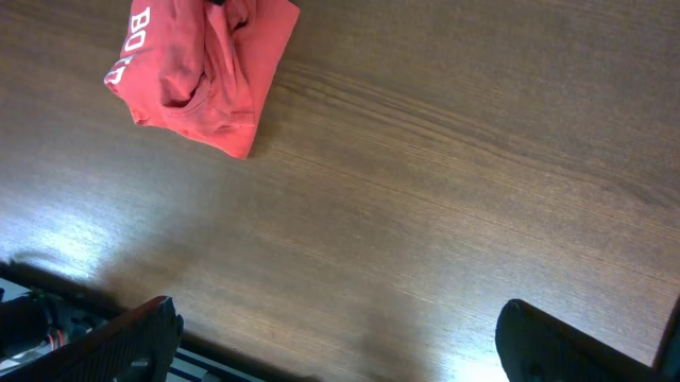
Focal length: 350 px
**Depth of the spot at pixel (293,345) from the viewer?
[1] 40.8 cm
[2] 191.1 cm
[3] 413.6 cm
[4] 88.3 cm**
[1]

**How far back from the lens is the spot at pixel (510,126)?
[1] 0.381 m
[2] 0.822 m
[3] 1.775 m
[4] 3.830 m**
[1]

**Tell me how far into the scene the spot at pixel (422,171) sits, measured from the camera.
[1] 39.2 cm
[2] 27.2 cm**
[1]

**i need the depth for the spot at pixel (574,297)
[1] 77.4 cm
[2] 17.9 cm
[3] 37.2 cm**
[3]

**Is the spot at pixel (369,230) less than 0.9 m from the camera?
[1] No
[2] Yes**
[2]

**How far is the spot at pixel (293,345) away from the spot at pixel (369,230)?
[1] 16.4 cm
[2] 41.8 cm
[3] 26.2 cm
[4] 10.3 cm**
[1]

